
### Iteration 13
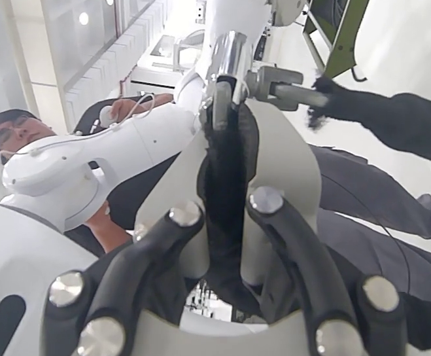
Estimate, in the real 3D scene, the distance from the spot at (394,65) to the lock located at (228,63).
398 millimetres
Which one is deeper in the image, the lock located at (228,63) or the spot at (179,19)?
the spot at (179,19)
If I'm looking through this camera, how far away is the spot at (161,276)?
78 millimetres
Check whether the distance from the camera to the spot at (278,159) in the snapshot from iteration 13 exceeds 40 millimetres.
yes
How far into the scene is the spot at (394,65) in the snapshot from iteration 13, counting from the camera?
409 millimetres

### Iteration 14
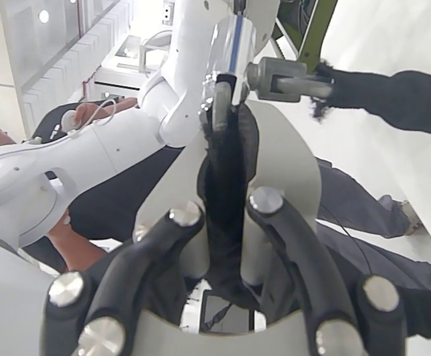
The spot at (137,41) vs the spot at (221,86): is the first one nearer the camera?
no
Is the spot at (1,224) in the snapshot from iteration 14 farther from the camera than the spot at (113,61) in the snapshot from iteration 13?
no
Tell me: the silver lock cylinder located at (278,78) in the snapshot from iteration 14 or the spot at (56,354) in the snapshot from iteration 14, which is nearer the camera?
the spot at (56,354) in the snapshot from iteration 14

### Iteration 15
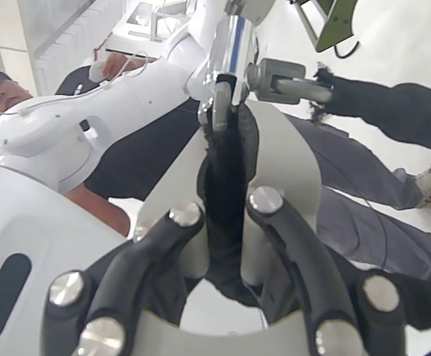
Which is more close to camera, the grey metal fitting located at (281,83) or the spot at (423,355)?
the grey metal fitting located at (281,83)
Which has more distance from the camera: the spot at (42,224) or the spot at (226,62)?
the spot at (42,224)
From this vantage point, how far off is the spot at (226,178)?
107 millimetres
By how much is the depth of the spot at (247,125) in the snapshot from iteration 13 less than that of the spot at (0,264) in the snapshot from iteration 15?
165 millimetres

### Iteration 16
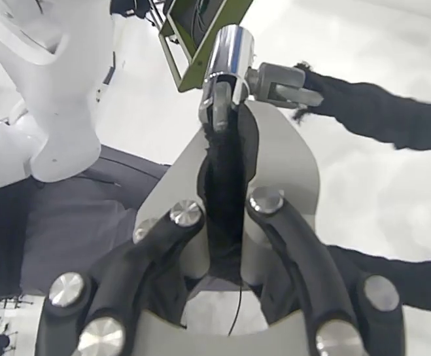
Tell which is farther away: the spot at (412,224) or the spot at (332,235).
the spot at (332,235)
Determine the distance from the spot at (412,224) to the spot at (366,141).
86 millimetres

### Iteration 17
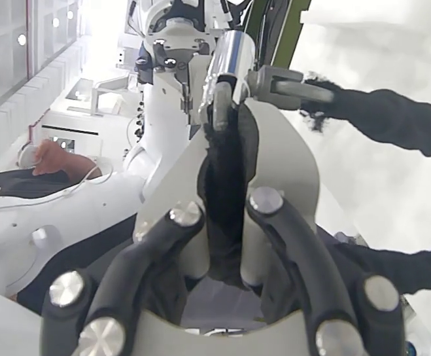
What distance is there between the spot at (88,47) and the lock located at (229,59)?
7446 millimetres

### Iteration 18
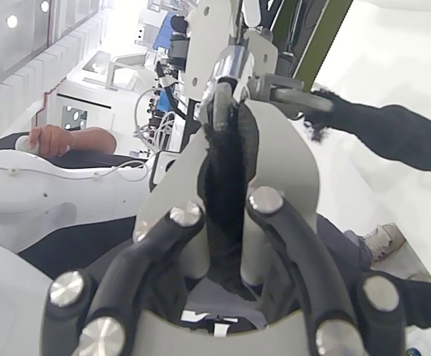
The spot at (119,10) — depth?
6287 millimetres
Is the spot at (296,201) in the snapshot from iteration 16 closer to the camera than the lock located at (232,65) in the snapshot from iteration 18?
yes
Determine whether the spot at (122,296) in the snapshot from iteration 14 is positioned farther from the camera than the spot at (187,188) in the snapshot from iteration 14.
no
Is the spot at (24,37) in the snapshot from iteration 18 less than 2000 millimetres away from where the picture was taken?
no
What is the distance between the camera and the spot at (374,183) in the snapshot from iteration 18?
420 millimetres
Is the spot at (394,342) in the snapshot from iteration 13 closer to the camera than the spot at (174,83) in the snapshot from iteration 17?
yes
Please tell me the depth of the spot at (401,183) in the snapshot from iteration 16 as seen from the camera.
264 millimetres
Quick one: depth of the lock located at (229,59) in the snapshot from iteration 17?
119 millimetres
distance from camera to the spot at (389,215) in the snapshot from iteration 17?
358 millimetres
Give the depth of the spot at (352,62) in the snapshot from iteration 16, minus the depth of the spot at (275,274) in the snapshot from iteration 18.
234 millimetres
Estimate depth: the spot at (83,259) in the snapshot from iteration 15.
319 millimetres
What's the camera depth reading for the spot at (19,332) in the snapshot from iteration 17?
332 millimetres
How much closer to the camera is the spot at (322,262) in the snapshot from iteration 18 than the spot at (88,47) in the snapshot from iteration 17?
6399 millimetres
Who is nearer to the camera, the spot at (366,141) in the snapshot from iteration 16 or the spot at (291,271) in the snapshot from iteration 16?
the spot at (291,271) in the snapshot from iteration 16
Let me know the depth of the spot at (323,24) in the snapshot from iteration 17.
455 millimetres
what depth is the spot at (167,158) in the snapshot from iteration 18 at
248 millimetres
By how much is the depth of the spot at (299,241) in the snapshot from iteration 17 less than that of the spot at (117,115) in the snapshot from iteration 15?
395 millimetres
